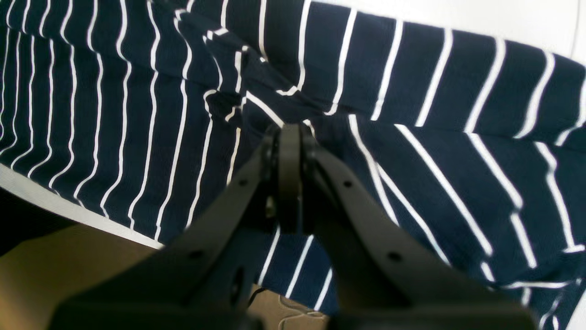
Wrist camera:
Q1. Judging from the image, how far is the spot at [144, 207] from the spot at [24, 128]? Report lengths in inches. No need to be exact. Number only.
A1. 6

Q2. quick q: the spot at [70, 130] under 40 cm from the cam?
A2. Yep.

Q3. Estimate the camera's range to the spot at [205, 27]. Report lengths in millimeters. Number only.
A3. 170

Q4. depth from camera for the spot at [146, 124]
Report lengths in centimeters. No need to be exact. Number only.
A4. 20

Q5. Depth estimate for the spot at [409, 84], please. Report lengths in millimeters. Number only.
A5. 149

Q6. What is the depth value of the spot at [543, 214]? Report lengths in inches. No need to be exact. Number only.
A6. 6

